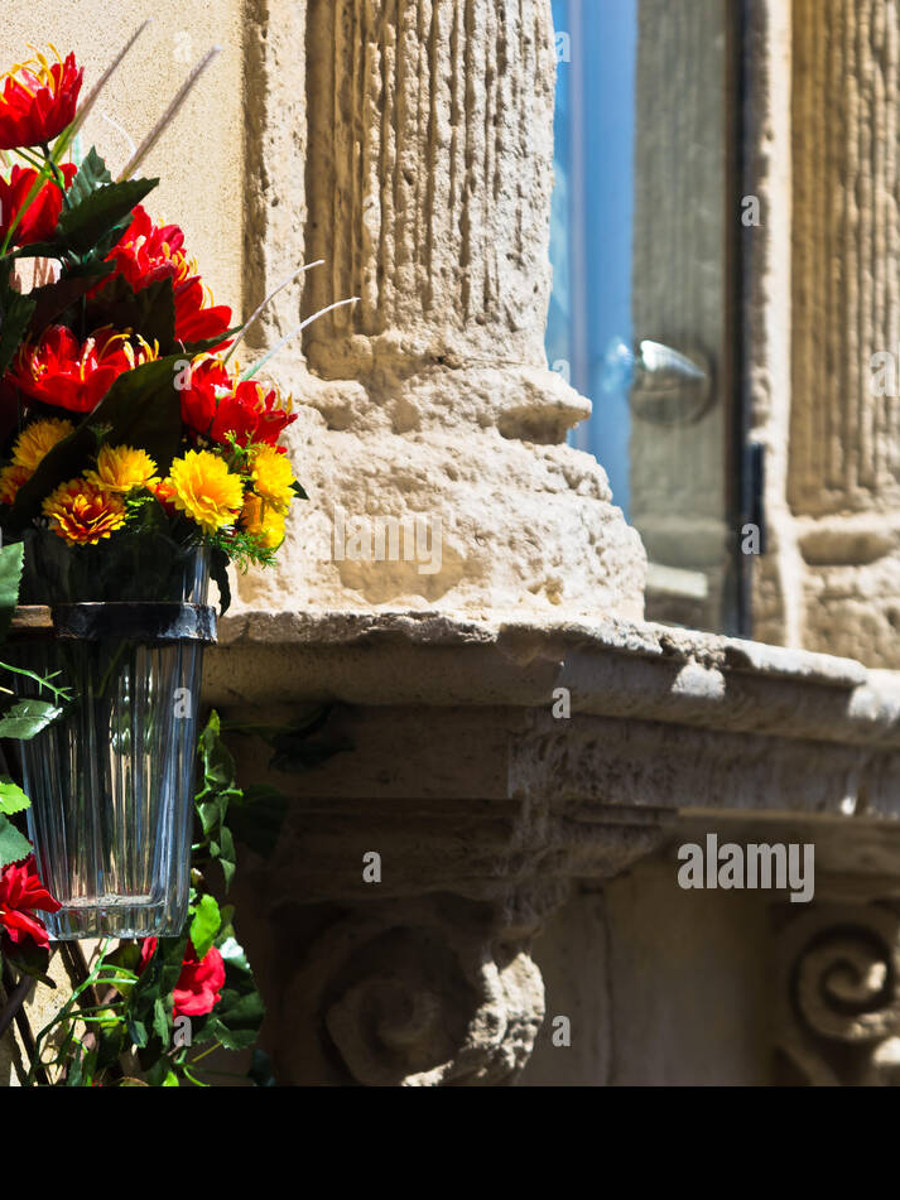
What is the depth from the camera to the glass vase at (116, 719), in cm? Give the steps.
Opposite edges: (123, 546), (84, 938)
Actual size parallel to the image plane ≈ 25.3 cm
Size in the image = √((123 − 84)² + (938 − 546)²) = 394 px
Focal length ≈ 5650 px
Depth = focal length × actual size / size in the image = 5650 × 25.3 / 394 = 362.8 cm
